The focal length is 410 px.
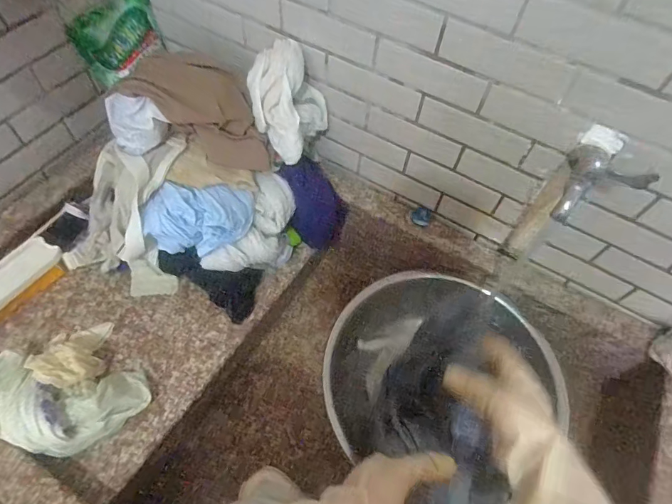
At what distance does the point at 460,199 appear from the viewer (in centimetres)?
64.0

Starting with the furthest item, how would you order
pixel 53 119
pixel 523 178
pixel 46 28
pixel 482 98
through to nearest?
pixel 53 119 → pixel 46 28 → pixel 523 178 → pixel 482 98

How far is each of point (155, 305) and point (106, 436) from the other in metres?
0.19

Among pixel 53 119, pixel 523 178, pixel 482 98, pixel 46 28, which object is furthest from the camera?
pixel 53 119

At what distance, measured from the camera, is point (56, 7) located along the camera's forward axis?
23.73 inches

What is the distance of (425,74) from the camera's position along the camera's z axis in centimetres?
51.5

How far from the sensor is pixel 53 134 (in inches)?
27.19

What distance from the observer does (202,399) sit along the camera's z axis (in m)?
0.67

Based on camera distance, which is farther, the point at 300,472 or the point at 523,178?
the point at 300,472

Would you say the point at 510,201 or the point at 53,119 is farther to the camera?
the point at 53,119

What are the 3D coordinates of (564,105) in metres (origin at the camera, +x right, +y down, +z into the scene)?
(0.253, -0.163, 0.453)

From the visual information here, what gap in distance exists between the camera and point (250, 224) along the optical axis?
615 mm

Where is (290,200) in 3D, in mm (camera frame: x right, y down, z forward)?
(-73, -84, 663)

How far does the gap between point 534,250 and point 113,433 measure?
2.090 feet

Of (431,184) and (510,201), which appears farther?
(431,184)

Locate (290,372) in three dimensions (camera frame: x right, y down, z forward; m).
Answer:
(-0.082, 0.215, 0.727)

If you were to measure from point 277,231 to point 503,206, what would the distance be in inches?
13.65

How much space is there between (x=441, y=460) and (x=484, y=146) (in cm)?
38.9

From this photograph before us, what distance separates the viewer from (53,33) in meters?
0.62

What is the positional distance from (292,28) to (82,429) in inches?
22.95

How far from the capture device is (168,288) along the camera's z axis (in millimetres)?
655

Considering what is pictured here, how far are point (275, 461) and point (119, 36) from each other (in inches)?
29.78

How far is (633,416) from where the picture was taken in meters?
0.63
